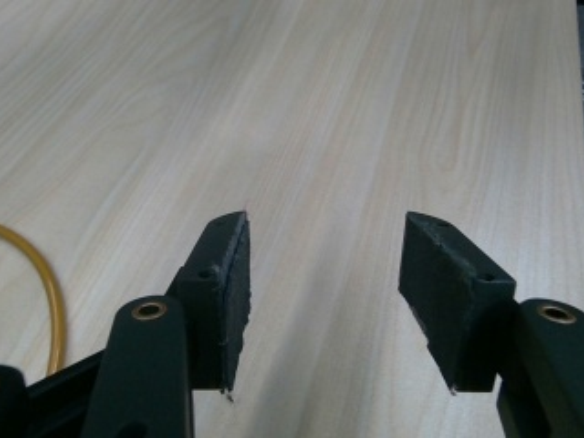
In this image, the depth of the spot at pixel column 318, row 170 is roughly 21 cm.
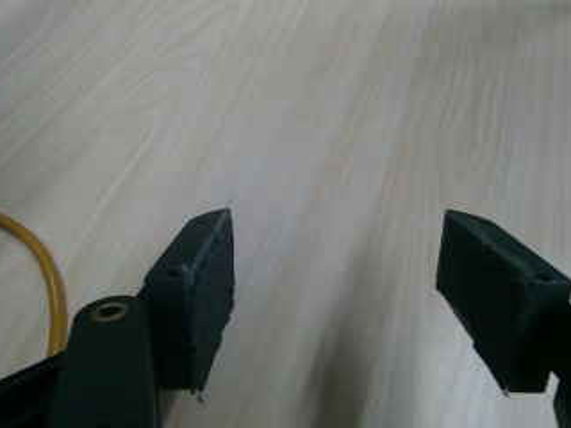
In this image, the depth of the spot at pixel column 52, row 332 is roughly 15 cm.
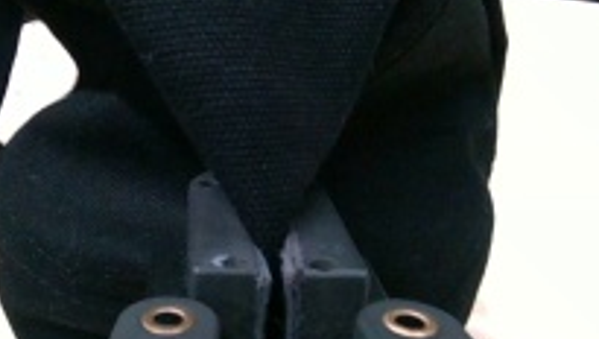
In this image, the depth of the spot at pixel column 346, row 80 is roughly 9 cm.
